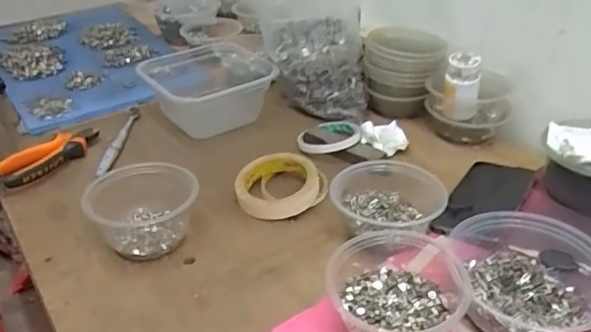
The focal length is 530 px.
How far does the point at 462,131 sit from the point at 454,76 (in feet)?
0.263

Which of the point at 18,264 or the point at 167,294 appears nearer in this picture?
the point at 167,294

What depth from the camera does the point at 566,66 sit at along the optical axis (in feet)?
2.182

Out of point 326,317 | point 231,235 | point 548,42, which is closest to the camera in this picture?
point 326,317

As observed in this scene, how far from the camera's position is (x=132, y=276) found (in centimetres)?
53.7

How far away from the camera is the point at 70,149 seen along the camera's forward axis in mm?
692

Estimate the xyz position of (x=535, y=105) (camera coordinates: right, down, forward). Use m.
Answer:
(0.321, -0.081, 0.703)

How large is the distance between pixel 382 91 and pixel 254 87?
0.623ft

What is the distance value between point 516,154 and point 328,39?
321mm

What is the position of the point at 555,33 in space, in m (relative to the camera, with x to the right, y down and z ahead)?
(0.324, -0.165, 0.656)

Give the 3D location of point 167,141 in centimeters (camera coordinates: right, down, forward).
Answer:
(-18.2, -3.4, 74.6)

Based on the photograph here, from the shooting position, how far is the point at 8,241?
151.2 centimetres

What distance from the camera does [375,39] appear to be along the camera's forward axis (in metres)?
0.796

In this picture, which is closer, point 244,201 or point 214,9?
point 244,201

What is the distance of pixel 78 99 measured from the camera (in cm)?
83.6

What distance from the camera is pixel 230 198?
0.634 m

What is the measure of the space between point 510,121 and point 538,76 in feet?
0.219

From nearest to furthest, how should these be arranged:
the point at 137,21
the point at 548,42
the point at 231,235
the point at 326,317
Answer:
the point at 326,317, the point at 231,235, the point at 548,42, the point at 137,21

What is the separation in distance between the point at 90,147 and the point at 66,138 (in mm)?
36

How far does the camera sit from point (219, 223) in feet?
1.989

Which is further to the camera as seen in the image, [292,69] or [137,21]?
[137,21]

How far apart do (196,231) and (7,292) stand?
110.3 cm

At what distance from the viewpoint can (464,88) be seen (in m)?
0.686
